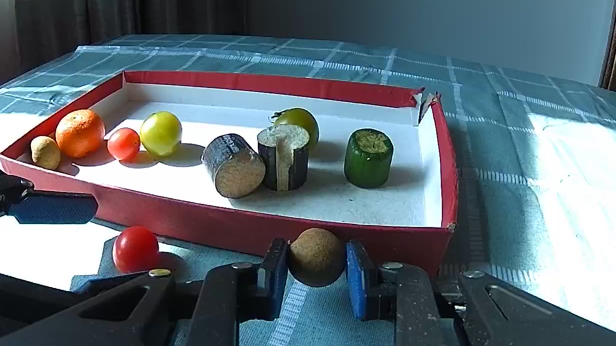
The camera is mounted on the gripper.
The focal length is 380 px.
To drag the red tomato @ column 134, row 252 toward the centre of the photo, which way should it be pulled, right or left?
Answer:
Right.
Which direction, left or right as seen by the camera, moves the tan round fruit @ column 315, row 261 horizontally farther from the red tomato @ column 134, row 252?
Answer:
Right.
